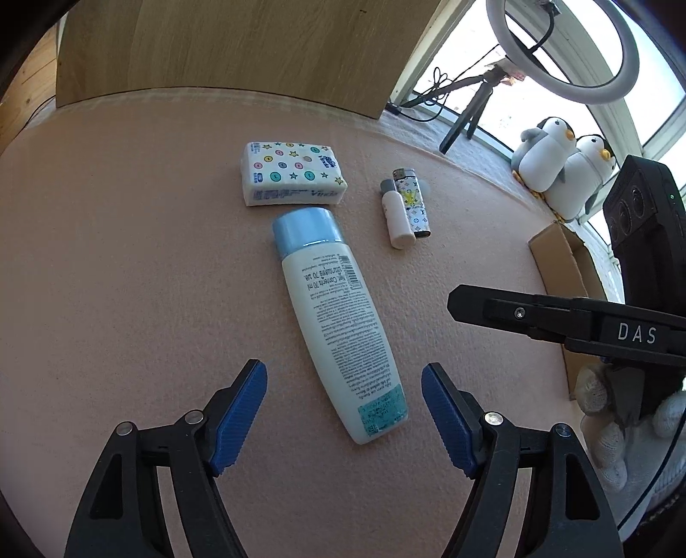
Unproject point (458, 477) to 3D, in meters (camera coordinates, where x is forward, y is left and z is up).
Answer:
(0.148, -0.084, -0.137)

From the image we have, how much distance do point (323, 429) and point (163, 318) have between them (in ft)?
0.369

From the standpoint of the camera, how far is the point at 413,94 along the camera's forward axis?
36.0 cm

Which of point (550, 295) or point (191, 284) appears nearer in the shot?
point (191, 284)

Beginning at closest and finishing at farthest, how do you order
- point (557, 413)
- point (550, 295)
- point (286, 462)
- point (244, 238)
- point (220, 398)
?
point (220, 398) → point (286, 462) → point (244, 238) → point (557, 413) → point (550, 295)

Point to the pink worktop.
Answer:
(106, 278)

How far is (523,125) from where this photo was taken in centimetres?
44.4

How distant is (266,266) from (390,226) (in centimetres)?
10.5

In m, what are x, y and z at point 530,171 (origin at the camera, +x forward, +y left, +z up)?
(0.450, -0.428, 0.282)

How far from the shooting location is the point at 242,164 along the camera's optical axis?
0.585 ft

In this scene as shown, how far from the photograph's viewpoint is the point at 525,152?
1.466ft

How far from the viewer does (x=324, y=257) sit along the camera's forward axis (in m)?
0.150

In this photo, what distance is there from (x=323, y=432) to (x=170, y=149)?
260 mm

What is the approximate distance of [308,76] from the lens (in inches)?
10.07

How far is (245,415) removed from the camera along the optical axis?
8.5 cm

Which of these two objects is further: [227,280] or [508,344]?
[508,344]

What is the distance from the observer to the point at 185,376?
120 millimetres

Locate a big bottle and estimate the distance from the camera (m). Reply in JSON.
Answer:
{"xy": [338, 317], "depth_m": 0.140}

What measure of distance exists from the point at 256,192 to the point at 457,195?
254 millimetres
